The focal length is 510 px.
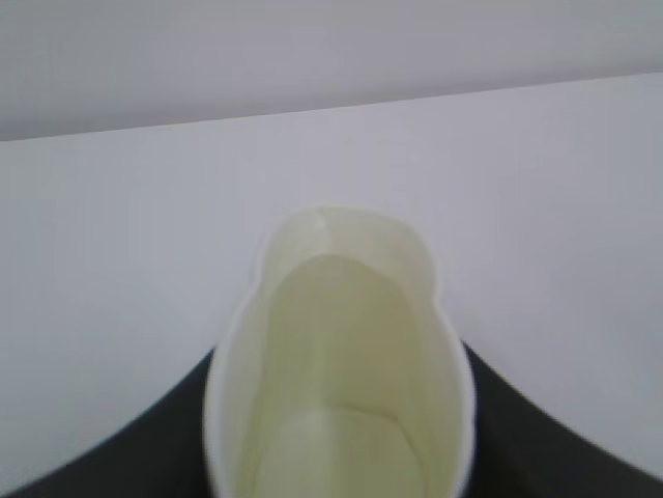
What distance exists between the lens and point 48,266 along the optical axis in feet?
0.825

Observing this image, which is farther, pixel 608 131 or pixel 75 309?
pixel 608 131

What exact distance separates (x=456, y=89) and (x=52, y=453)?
397mm

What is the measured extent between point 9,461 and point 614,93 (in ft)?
1.557

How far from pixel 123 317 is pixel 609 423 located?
200mm

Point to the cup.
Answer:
(338, 353)

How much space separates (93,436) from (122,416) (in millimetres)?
11

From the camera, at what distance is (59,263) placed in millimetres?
253

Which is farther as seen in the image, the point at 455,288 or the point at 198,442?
the point at 455,288

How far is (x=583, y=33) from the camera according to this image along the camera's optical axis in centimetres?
44.7

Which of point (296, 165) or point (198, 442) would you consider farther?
point (296, 165)

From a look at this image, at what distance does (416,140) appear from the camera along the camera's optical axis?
36.2 cm

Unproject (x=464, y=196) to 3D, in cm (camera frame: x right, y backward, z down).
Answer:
(8.0, -30.7, -2.1)

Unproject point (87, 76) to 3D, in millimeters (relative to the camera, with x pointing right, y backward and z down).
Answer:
(-169, -356, -108)

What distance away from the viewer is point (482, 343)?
0.713ft

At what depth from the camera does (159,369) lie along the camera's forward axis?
204mm

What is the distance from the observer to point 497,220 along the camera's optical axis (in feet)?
0.946

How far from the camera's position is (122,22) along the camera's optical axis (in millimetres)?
338
